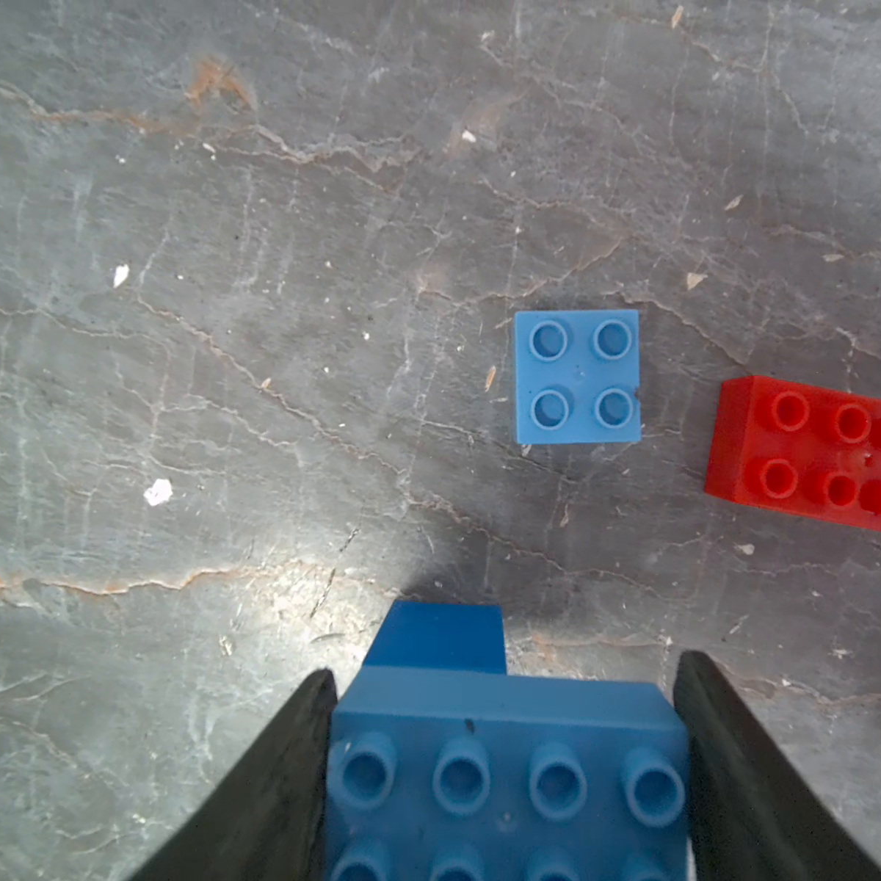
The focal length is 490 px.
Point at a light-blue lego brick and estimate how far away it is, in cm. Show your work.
Location: (575, 350)
Endpoints: (515, 378), (638, 375)
Apparent size = sqrt((638 - 515)**2 + (378 - 375)**2) = 123 px
Physical size ~ 3.2 cm
Distance from the camera = focal length * physical size / apparent size = 490 * 3.2 / 123 = 12.7 cm
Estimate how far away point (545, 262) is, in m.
0.145
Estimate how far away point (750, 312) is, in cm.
14.6
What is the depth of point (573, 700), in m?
0.088
